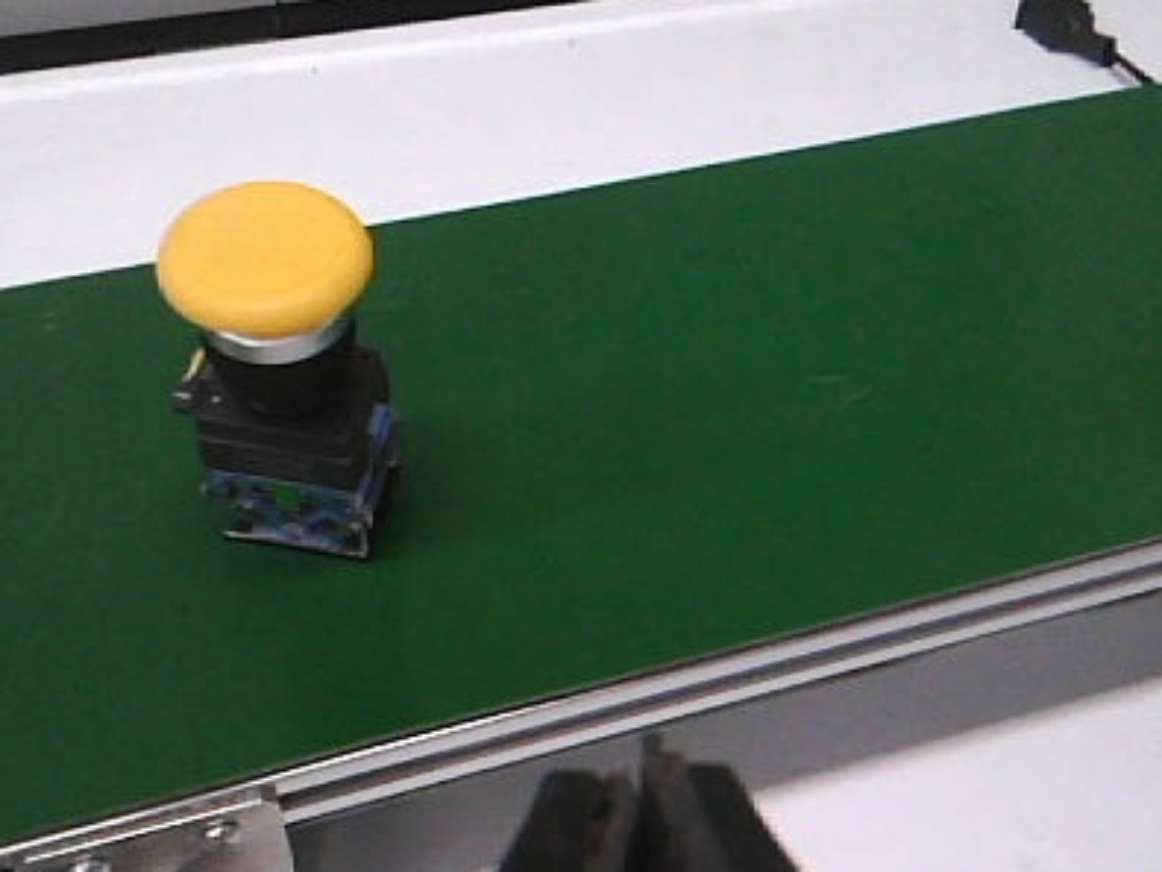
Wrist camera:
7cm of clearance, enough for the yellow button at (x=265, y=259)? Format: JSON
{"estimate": true}
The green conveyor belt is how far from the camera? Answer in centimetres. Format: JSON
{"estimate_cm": 34.6}
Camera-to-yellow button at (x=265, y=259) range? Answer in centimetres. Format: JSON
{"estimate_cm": 25.6}
